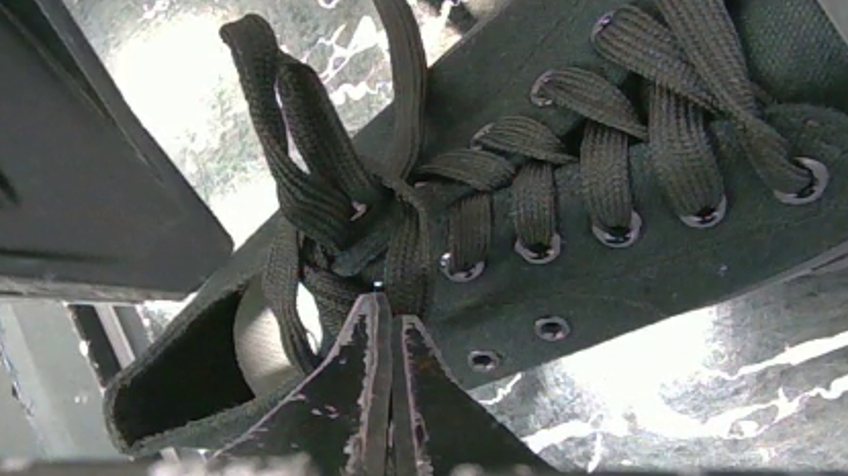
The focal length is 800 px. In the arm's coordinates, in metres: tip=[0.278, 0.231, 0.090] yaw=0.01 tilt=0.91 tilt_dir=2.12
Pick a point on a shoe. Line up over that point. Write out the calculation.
Shoe: at (781, 70)
Going straight down, the gripper lands at: (457, 306)
Offset right in the image: about 0.059 m
Offset up in the image: about 0.047 m
Image right, in the arm's axes = (cos(yaw), sin(yaw)) = (cos(0.01), sin(0.01)) = (1.000, 0.010)
Image up, in the arm's axes = (-sin(yaw), cos(yaw)) = (-0.010, 1.000)
Move = offset right * image right + offset up * image up = 0.059 * (1.000, 0.010) + 0.047 * (-0.010, 1.000) = (0.059, 0.048) m
New position = tip + move = (0.278, 0.231) + (0.059, 0.048) = (0.337, 0.279) m
Distance to move = sqrt(0.059^2 + 0.048^2) = 0.076 m
Already lined up (within 0.02 m)? 0.076 >= 0.02, so no
